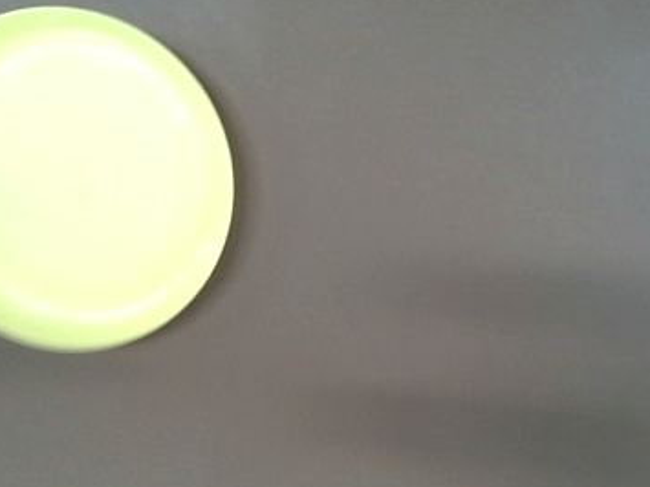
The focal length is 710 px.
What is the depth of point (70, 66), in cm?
37.9
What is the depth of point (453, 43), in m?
0.38
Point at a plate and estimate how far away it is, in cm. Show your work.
Location: (66, 189)
Edges: (63, 8), (63, 350)
Size in the image = 350 − 8 = 342 px
Real size ≈ 18.7 cm
Distance = focal length × real size ÷ size in the image = 710 × 18.7 ÷ 342 = 38.8 cm
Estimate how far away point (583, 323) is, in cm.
41.4
